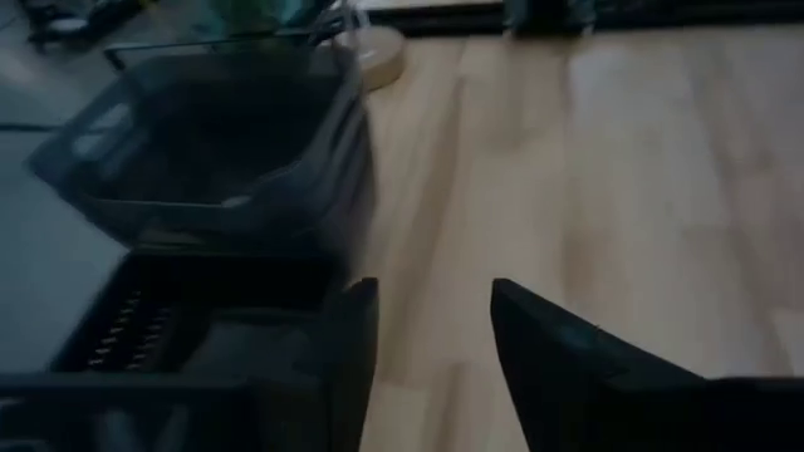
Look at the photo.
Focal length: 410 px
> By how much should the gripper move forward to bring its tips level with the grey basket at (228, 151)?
About 32.0cm.
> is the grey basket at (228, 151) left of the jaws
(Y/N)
Y.
